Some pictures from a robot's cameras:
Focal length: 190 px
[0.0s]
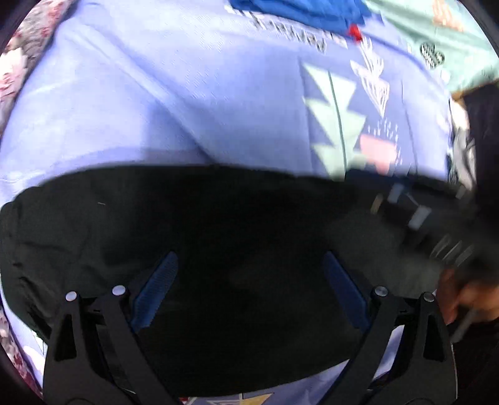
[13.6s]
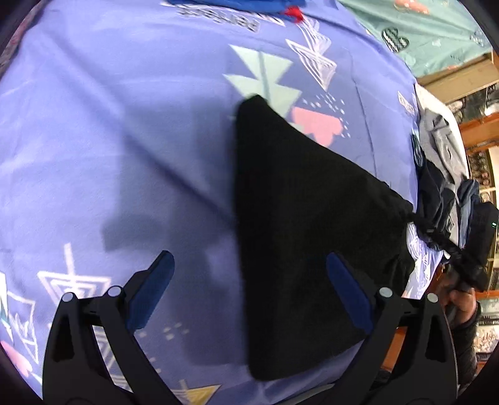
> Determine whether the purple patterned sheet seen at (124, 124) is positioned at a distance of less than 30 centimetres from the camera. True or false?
true
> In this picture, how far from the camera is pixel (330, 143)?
20.1 centimetres
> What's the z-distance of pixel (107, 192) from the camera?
10.9 centimetres
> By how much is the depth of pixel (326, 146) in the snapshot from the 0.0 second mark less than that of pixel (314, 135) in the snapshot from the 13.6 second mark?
3.3 centimetres
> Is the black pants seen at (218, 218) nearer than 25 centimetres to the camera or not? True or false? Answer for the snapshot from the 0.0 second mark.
true
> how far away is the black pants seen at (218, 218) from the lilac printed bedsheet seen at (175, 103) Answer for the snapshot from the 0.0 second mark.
9.1 centimetres
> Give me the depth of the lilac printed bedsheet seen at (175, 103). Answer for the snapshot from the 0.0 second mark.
12.0 centimetres
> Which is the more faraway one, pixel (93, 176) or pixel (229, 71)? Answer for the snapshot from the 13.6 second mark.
pixel (229, 71)
